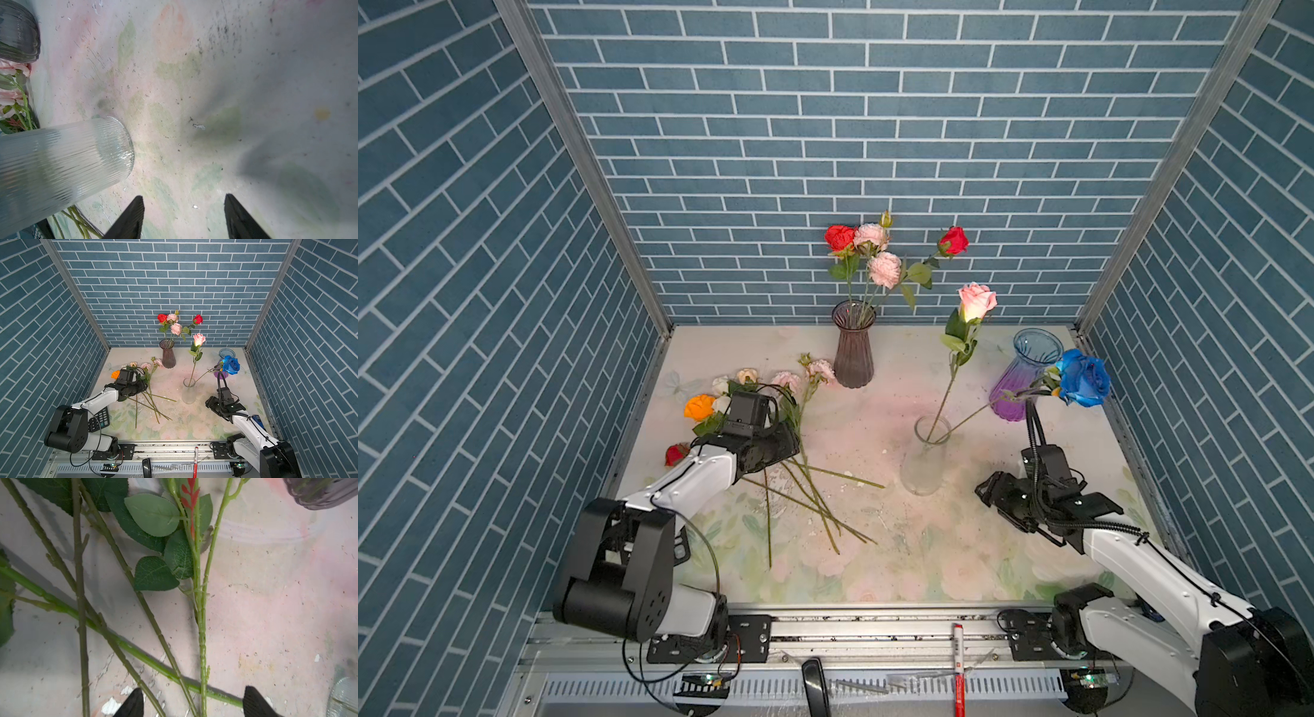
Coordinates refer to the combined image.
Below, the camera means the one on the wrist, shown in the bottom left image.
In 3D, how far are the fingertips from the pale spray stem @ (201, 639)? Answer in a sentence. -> The distance from the fingertips to the pale spray stem @ (201, 639) is 55 millimeters.
